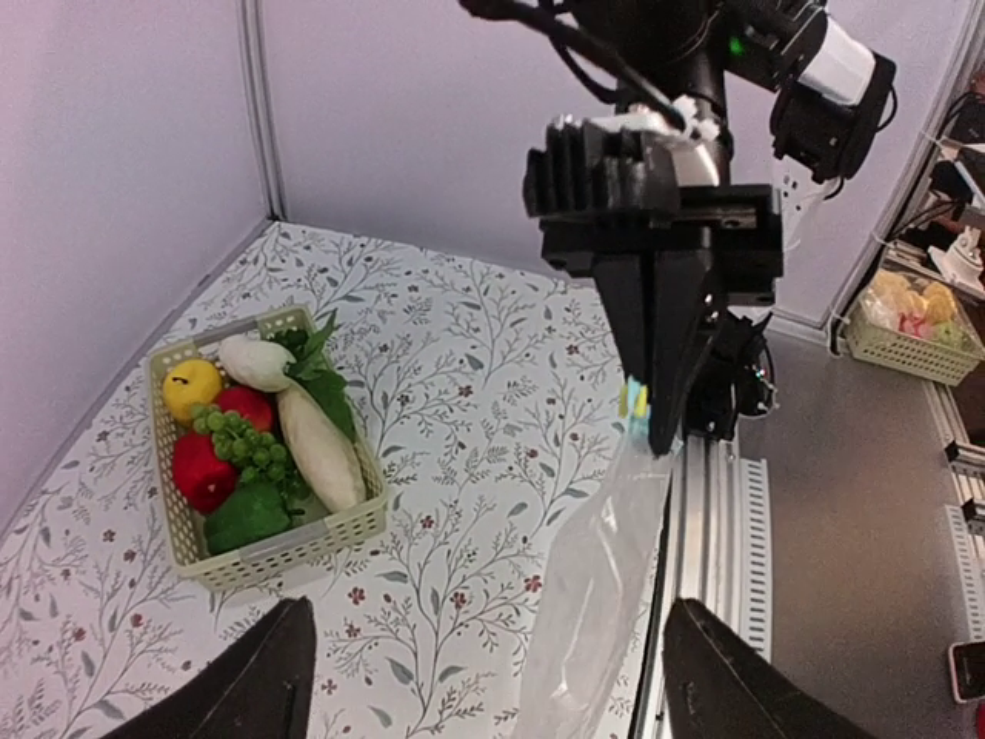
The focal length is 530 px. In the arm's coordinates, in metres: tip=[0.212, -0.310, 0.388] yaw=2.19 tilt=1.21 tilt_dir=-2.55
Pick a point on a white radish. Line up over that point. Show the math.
White radish: pixel (323, 453)
Spot straight below the gripper: (448, 734)
Error right in the image ≈ -0.132 m
Error up in the image ≈ 0.245 m
Image right, in the arm's axes = (cos(yaw), sin(yaw)) = (cos(2.19), sin(2.19)) = (-0.580, 0.814)
Image up, in the arm's axes = (-sin(yaw), cos(yaw)) = (-0.814, -0.580)
Move = error right * image right + error up * image up = -0.132 * (-0.580, 0.814) + 0.245 * (-0.814, -0.580) = (-0.123, -0.250) m
Target = tip + move = (0.212, -0.310) + (-0.123, -0.250) = (0.089, -0.560) m
Distance to move = sqrt((-0.123)^2 + (-0.250)^2) = 0.279 m
Already lined up (within 0.02 m)? 0.279 >= 0.02, so no
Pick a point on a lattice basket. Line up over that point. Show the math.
Lattice basket: pixel (323, 531)
Spot straight below the gripper: (448, 734)
Error right in the image ≈ -0.113 m
Error up in the image ≈ 0.154 m
Image right, in the arm's axes = (cos(yaw), sin(yaw)) = (cos(2.19), sin(2.19)) = (-0.580, 0.814)
Image up, in the arm's axes = (-sin(yaw), cos(yaw)) = (-0.814, -0.580)
Move = error right * image right + error up * image up = -0.113 * (-0.580, 0.814) + 0.154 * (-0.814, -0.580) = (-0.060, -0.181) m
Target = tip + move = (0.212, -0.310) + (-0.060, -0.181) = (0.152, -0.491) m
Distance to move = sqrt((-0.060)^2 + (-0.181)^2) = 0.191 m
Already lined up (within 0.02 m)? 0.191 >= 0.02, so no
